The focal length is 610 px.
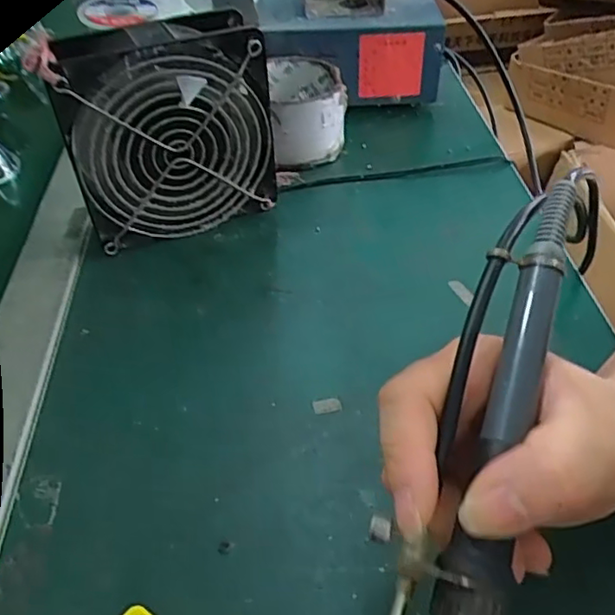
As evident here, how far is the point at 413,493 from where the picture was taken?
17.0 centimetres

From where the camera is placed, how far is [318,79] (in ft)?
1.586

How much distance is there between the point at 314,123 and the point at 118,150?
0.150 m

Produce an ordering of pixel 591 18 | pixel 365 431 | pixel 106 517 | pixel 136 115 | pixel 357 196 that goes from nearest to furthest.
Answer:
1. pixel 106 517
2. pixel 365 431
3. pixel 136 115
4. pixel 357 196
5. pixel 591 18

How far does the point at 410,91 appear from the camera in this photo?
1.663ft

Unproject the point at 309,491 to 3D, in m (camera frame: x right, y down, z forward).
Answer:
(0.001, 0.081, 0.269)

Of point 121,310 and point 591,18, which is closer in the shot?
point 121,310

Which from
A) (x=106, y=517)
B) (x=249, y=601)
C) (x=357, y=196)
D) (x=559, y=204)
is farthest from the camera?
(x=357, y=196)

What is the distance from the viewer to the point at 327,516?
0.260 m

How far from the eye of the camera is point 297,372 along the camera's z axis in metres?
0.317

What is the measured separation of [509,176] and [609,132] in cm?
48.6

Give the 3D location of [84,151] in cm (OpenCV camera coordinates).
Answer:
(-12.5, -8.7, 34.4)

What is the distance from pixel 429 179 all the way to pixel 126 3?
0.314 meters

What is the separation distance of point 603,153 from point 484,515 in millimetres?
819

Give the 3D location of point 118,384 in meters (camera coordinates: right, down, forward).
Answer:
(-0.097, 0.039, 0.315)

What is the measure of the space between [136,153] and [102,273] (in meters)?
0.076

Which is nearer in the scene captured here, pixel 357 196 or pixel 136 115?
pixel 136 115

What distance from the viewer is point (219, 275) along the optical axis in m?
0.373

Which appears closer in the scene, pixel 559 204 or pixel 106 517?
pixel 559 204

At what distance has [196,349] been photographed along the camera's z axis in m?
0.331

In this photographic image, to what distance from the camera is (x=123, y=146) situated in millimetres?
349

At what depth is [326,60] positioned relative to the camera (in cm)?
48.6

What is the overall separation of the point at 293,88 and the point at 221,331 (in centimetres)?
24.6
